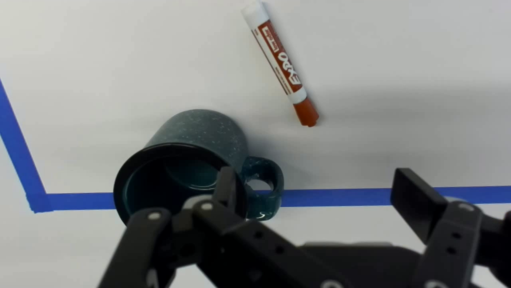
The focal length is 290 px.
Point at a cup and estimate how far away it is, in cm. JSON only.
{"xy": [208, 129], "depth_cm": 23.8}
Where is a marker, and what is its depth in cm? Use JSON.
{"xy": [280, 62], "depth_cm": 25.2}
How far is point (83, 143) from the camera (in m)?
0.307
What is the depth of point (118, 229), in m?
0.355
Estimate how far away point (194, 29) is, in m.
0.253
